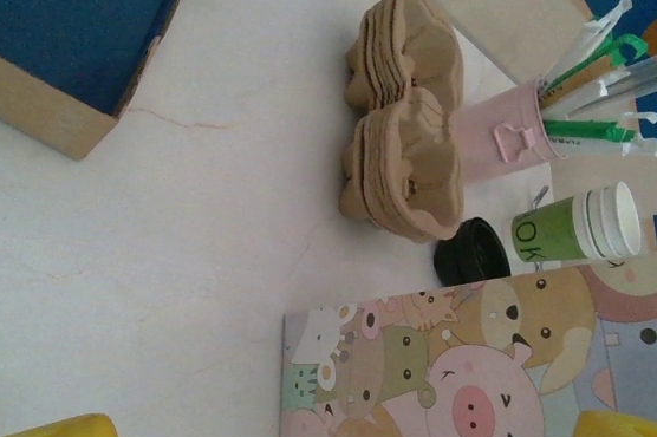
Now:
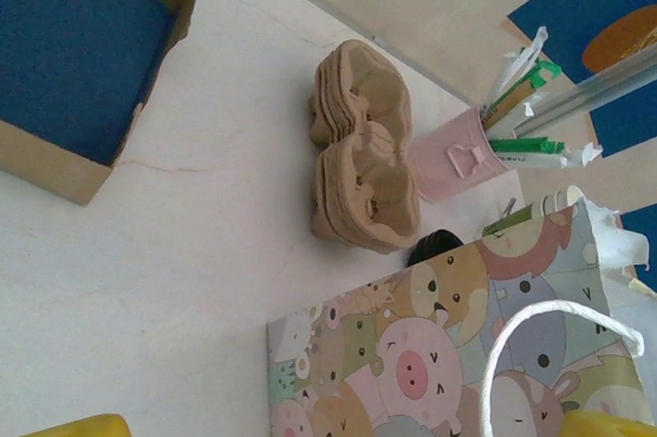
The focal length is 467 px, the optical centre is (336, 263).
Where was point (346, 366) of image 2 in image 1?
[385, 388]
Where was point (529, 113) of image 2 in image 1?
[603, 94]
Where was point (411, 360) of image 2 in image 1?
[474, 398]
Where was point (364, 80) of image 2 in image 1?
[415, 37]
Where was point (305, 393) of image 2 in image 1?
[328, 408]
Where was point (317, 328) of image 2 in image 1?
[348, 334]
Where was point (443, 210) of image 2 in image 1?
[476, 194]
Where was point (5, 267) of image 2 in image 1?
out of view
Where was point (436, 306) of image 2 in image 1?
[515, 338]
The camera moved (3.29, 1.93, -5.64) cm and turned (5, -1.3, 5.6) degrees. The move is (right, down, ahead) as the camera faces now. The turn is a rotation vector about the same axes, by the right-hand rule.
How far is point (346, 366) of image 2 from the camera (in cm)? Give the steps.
Same point in image 1: (385, 388)
Lens distortion: small
With the camera's turn undone = (385, 388) rotated by (-5, 1.3, -5.6) degrees = (412, 427)
Parallax in x = 412 - 346 = 66 px
Pixels from centre = 412 - 336 = 76 px
Depth = (focal length * move right - pixels from centre * move ahead) / parallax = (467 * 3.29 - 76 * (-5.64)) / 66 = (1536.43 - (-428.64)) / 66 = 1965.07 / 66 = 29.8 cm
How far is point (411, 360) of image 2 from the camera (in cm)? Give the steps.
Same point in image 1: (474, 398)
Lens distortion: small
With the camera's turn undone = (474, 398) rotated by (-5, 1.3, -5.6) degrees = (505, 429)
Parallax in x = 505 - 411 = 94 px
Pixels from centre = 505 - 336 = 169 px
Depth = (focal length * move right - pixels from centre * move ahead) / parallax = (467 * 3.29 - 169 * (-5.64)) / 94 = (1536.43 - (-953.16)) / 94 = 2489.59 / 94 = 26.5 cm
